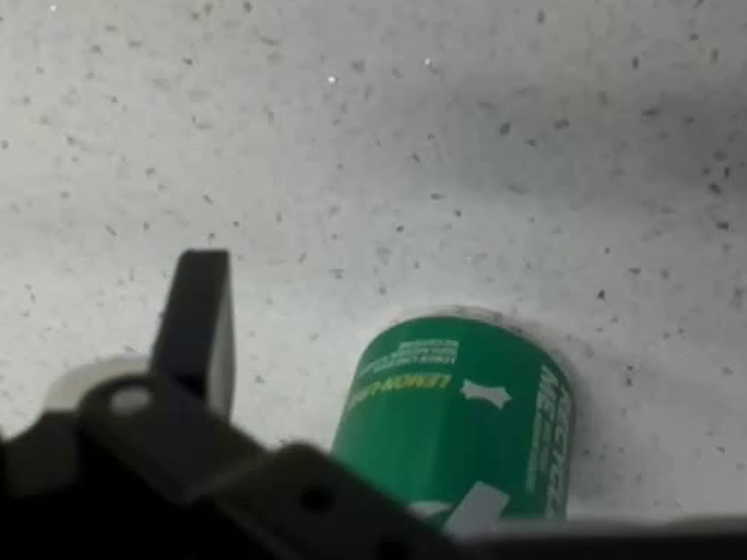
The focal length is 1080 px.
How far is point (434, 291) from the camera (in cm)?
27.2
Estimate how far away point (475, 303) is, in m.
0.270
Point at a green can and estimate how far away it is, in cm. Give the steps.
Location: (458, 413)
Edge pixels: (351, 388), (569, 458)
Span in the image = sqrt((569 - 351)^2 + (458 - 388)^2) = 229 px
Real span: about 5.3 cm
Distance = focal length * real span / span in the image = 1080 * 5.3 / 229 = 25.0 cm
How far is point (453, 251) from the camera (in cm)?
26.2
